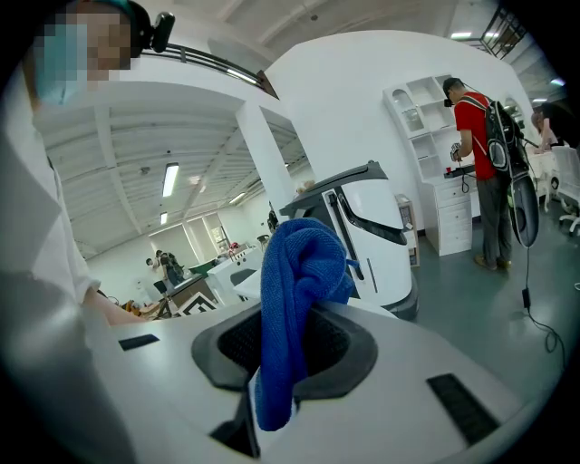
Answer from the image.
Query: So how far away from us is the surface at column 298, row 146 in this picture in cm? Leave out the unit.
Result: 356
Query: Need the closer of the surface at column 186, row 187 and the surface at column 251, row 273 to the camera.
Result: surface at column 251, row 273
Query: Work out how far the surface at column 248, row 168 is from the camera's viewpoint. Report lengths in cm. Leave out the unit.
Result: 375
